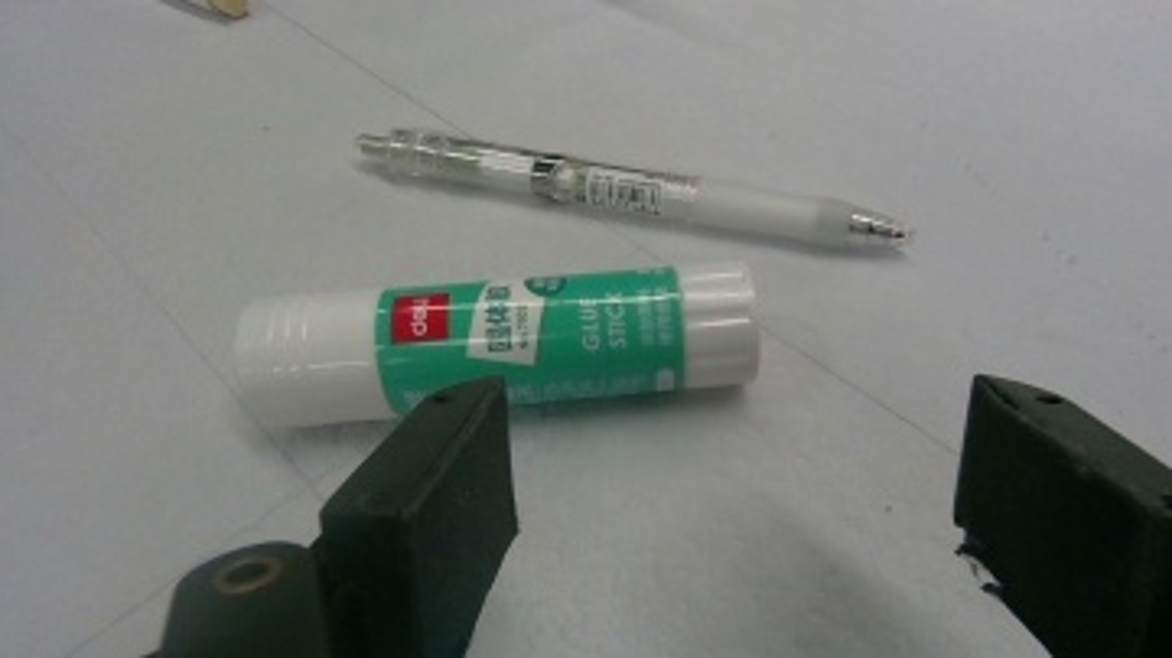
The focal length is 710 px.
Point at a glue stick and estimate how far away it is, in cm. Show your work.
Position in the image: (346, 356)
Opposite edges: (240, 365), (752, 324)
Size in the image = √((752 - 240)² + (365 - 324)²) = 514 px
Actual size ≈ 9.5 cm
Distance from the camera = focal length × actual size / size in the image = 710 × 9.5 / 514 = 13.1 cm
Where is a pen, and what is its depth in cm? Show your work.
Position in the image: (428, 154)
Opposite edges: (358, 143), (907, 236)
Size in the image = √((907 - 358)² + (236 - 143)²) = 557 px
Actual size ≈ 14.7 cm
Distance from the camera = focal length × actual size / size in the image = 710 × 14.7 / 557 = 18.7 cm
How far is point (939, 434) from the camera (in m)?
0.14
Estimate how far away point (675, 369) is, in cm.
13.5
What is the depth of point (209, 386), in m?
0.15
